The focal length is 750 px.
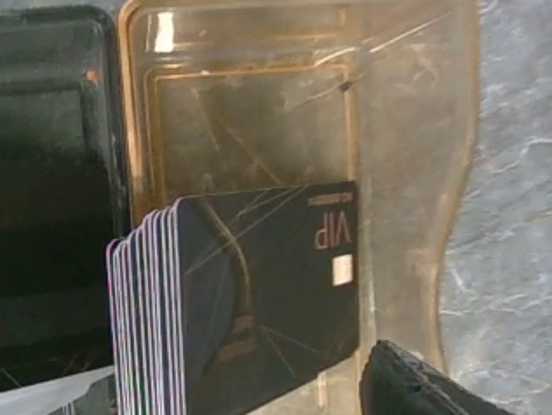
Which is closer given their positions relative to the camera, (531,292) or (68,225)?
(68,225)

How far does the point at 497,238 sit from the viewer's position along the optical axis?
0.832 feet

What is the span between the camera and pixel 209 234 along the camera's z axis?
0.17m

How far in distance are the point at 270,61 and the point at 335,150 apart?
0.03 meters

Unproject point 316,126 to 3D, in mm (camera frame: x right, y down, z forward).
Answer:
(11, -25, 239)

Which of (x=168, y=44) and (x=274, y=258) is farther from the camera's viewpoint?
(x=168, y=44)

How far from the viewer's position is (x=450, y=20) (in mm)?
246

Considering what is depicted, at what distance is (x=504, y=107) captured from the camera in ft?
0.82

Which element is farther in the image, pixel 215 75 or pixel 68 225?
pixel 215 75

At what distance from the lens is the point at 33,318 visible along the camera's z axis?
0.17 metres

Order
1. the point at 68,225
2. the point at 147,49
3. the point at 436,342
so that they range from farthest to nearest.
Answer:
the point at 436,342 → the point at 147,49 → the point at 68,225

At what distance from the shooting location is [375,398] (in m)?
0.14

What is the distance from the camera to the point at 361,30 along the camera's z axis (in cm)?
24.0

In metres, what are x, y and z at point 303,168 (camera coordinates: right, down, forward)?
(0.008, -0.012, 0.239)

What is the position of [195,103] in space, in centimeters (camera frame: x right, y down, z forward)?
(-2.5, -3.1, 23.1)

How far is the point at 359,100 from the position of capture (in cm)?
24.1

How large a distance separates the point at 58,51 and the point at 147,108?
3.1cm

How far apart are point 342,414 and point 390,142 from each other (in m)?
0.09

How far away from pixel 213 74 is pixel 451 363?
0.12 m

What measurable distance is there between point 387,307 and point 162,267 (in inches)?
4.09

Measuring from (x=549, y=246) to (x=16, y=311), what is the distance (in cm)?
17.4

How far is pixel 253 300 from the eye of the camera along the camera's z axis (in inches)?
7.16

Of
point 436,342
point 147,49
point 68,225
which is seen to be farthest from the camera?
point 436,342
